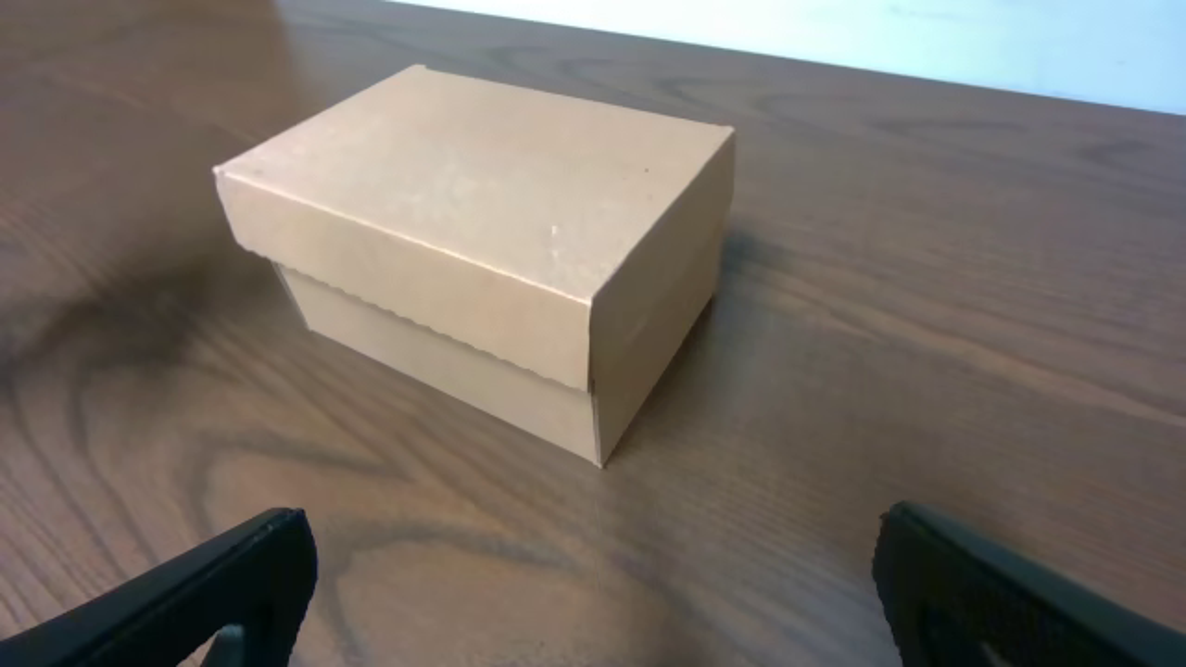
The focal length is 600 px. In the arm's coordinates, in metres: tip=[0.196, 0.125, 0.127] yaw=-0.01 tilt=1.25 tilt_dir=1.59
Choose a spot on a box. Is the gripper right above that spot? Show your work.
Box: at (484, 219)
Going straight down, the gripper lands: below the image
Gap right in the image ≈ -0.042 m
Gap up in the image ≈ 0.147 m
Image right, in the arm's axes = (cos(yaw), sin(yaw)) = (cos(-0.01), sin(-0.01)) = (1.000, -0.010)
Image up, in the arm's axes = (-sin(yaw), cos(yaw)) = (0.010, 1.000)
Move = gap right * image right + gap up * image up = -0.042 * (1.000, -0.010) + 0.147 * (0.010, 1.000) = (-0.041, 0.147) m
Target = tip + move = (0.196, 0.125) + (-0.041, 0.147) = (0.155, 0.272) m
Distance to move = sqrt((-0.041)^2 + 0.147^2) = 0.153 m
Lined up (within 0.02 m)? 0.153 >= 0.02, so no
